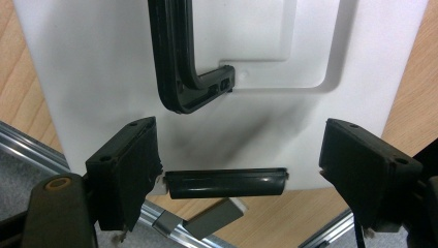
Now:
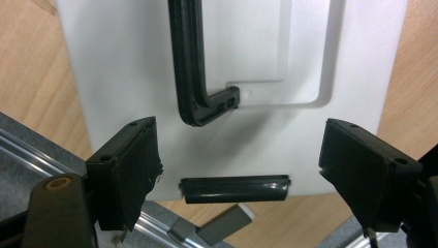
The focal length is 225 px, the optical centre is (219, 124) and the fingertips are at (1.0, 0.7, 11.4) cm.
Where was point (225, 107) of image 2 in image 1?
[217, 90]
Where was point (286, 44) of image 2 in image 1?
[291, 16]
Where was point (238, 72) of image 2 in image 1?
[233, 49]
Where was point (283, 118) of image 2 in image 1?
[284, 104]
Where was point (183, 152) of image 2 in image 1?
[167, 143]
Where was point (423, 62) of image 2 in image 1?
[437, 45]
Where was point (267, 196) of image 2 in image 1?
[262, 191]
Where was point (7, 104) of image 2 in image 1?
out of view
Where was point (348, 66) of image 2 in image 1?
[361, 45]
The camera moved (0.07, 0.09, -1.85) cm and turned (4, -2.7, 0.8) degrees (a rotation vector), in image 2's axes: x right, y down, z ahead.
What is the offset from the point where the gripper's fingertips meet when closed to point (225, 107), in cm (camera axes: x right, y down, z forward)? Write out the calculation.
In image 1: (217, 90)
Lens distortion: small
Corrected for the turn = (217, 90) rotated by (-4, 2.7, -0.8) degrees = (227, 106)
Disparity in x = 227 - 225 = 2 px, too small to triangulate
Estimated depth: about 11.0 cm
Right of the camera = (x - centre x) * depth / focal length = (225 - 219) * 11.0 / 225 = 0.3 cm
Down from the camera = (y - centre y) * depth / focal length = (107 - 124) * 11.0 / 225 = -0.8 cm
Offset = (right, down, depth) - fingertips = (0.3, -0.8, 11.0) - (1.0, 0.7, 11.4) = (-0.7, -1.5, -0.4) cm
Between the fingers? maybe
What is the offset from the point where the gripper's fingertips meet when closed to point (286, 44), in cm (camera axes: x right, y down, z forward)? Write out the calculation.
In image 1: (291, 16)
Lens distortion: small
Corrected for the turn = (291, 16) rotated by (-4, 2.7, -0.8) degrees = (299, 32)
Disparity in x = 299 - 286 = 13 px
Pixels from centre = 299 - 219 = 80 px
Depth = (focal length * move right - pixels from centre * move ahead) / disparity = (225 * 0.07 - 80 * (-1.85)) / 13 = (15.75 - (-148)) / 13 = 163.75 / 13 = 12.6 cm
Right of the camera = (x - centre x) * depth / focal length = (286 - 219) * 12.6 / 225 = 3.8 cm
Down from the camera = (y - centre y) * depth / focal length = (44 - 124) * 12.6 / 225 = -4.5 cm
Offset = (right, down, depth) - fingertips = (3.8, -4.5, 12.6) - (1.0, 0.7, 11.4) = (2.8, -5.2, 1.2) cm
Between the fingers? no
